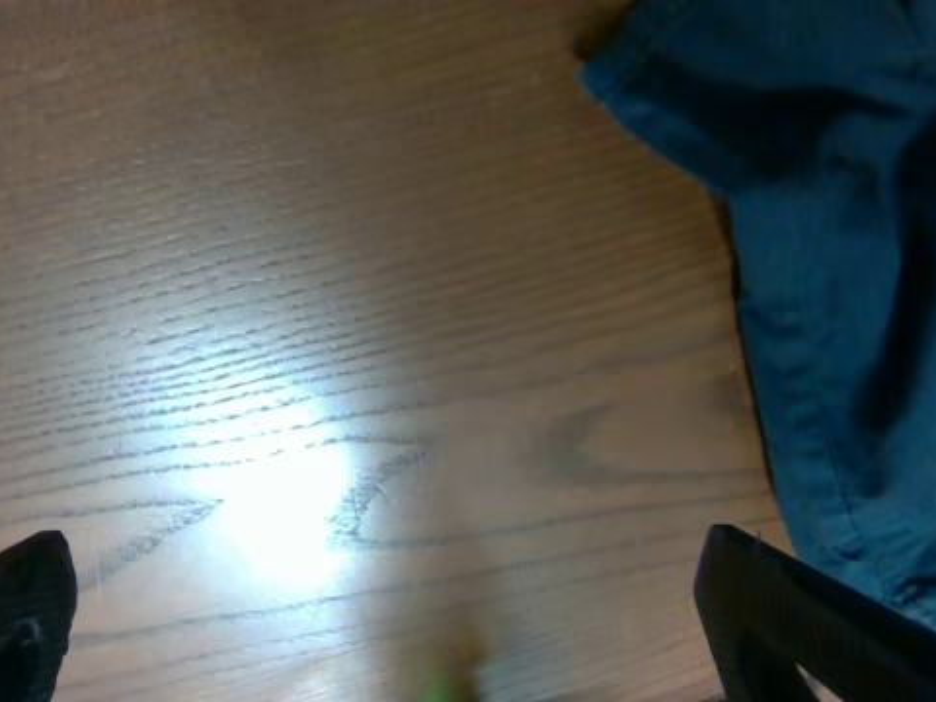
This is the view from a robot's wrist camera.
Operator: how far do the fingers have to go forward to get to the navy garment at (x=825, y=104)
No need to be exact. Write numbers in words.
Robot: sixteen centimetres
Operator: How far up or down in the gripper frame must the TCP shift to be aligned with the navy garment? No need to be exact. Write numbers in words.
Robot: up: six centimetres
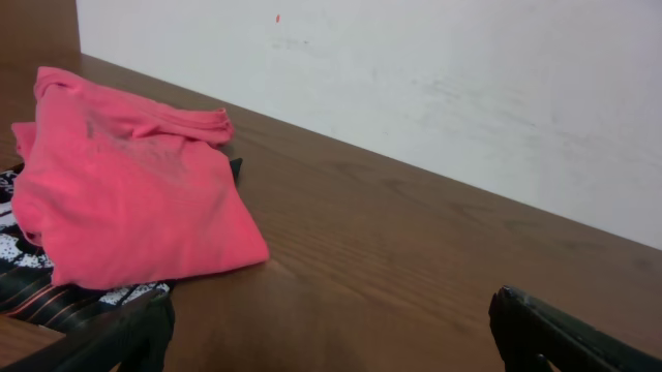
Operator: how far do the fingers have to go forward to get to the red garment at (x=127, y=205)
No need to be exact. Write numbers in words.
Robot: fourteen centimetres
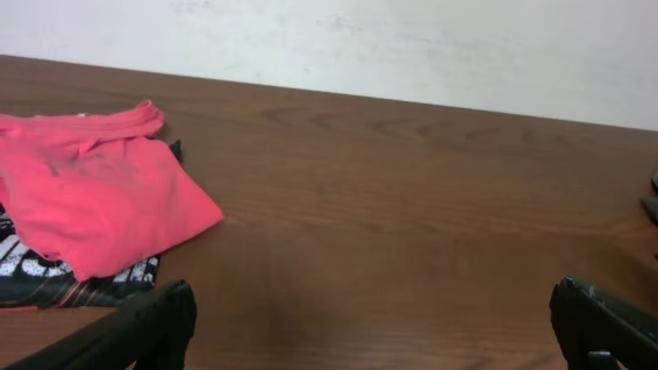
Operator: how far do the fingers have to go forward to get to the red garment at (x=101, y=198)
No need to be exact. Write numbers in words.
Robot: twenty-six centimetres
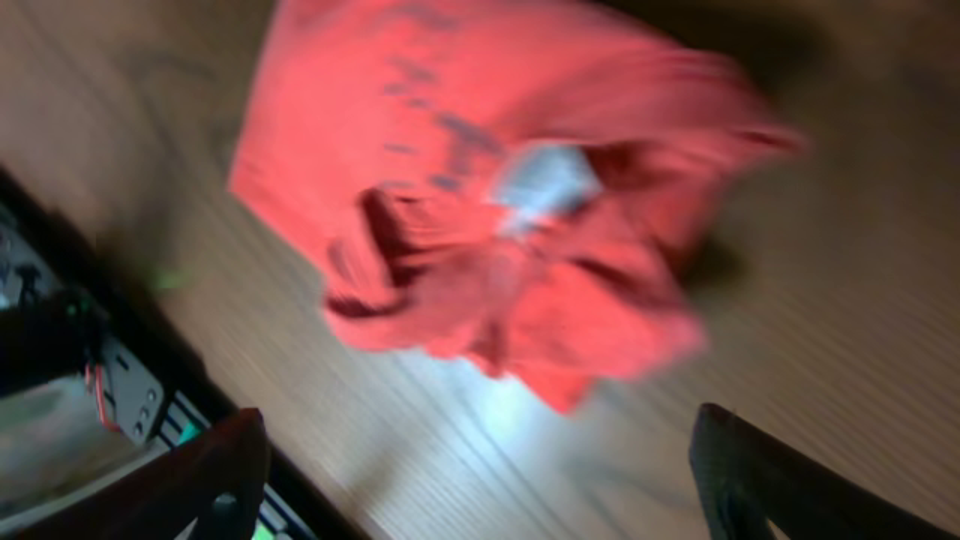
Operator: how far do the fingers have to go forward to get to the red garment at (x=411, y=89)
No need to be exact. Write numbers in words.
Robot: thirteen centimetres
